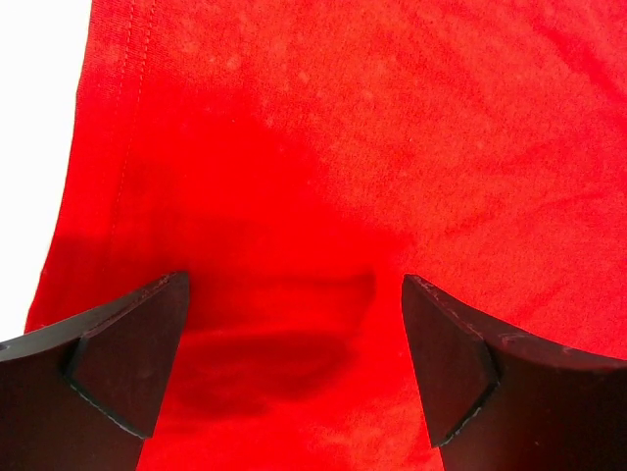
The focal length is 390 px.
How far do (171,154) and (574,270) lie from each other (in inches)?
8.10

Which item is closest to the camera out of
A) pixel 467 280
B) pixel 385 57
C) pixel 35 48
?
pixel 35 48

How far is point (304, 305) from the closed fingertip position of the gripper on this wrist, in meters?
0.022

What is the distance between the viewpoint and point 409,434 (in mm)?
203

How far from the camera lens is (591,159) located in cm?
18.4

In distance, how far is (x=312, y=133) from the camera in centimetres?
14.8

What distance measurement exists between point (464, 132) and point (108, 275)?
0.512ft

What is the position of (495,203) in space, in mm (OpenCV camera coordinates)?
(88, -17, 178)

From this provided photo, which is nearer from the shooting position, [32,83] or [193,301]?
[32,83]

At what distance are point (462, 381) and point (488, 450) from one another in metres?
0.015

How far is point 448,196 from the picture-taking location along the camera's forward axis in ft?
0.559

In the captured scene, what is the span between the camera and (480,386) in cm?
8.1

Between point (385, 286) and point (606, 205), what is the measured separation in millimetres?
125

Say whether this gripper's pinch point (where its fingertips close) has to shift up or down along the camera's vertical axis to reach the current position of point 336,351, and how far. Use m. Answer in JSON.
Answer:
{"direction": "down", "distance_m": 0.035}

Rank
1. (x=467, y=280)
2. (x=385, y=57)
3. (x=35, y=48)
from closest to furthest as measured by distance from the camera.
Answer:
(x=35, y=48), (x=385, y=57), (x=467, y=280)

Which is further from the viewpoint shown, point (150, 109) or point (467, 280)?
point (467, 280)

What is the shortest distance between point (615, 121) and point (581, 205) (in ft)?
0.137

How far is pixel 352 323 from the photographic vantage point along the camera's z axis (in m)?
0.175

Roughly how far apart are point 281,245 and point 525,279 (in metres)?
0.129

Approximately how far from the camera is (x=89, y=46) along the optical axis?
0.123 m

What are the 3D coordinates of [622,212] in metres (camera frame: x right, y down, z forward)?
(0.165, -0.014, 0.198)

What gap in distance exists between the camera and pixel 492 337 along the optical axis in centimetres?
8.5

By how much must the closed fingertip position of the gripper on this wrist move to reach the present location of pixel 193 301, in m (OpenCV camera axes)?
(-0.040, 0.008, 0.005)

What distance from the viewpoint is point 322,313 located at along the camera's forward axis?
0.170 meters

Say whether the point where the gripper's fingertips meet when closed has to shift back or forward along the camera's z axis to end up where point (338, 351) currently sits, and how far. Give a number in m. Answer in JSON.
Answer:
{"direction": "forward", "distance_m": 0.029}

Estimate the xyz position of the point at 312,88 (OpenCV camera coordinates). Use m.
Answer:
(0.002, -0.056, 0.144)
